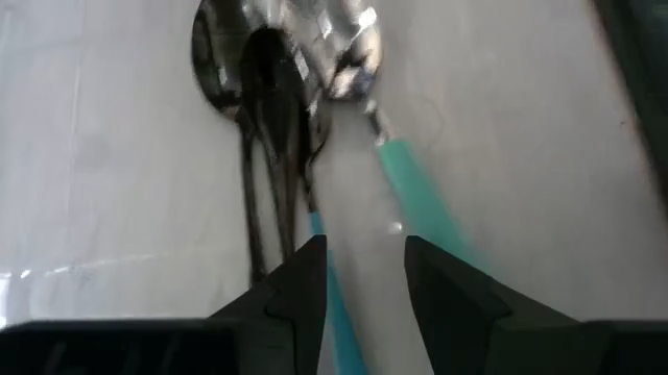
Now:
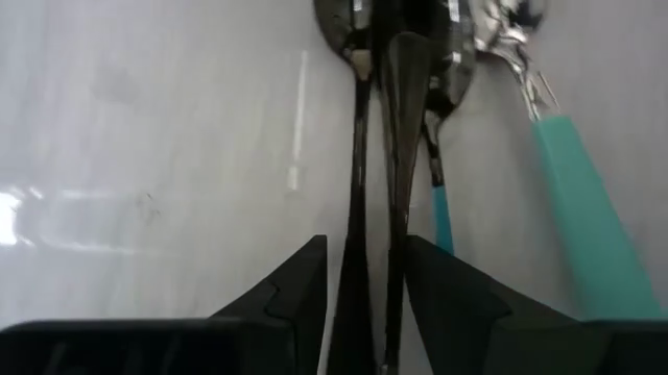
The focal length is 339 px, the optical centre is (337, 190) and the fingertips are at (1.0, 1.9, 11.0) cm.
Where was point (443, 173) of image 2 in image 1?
[317, 200]
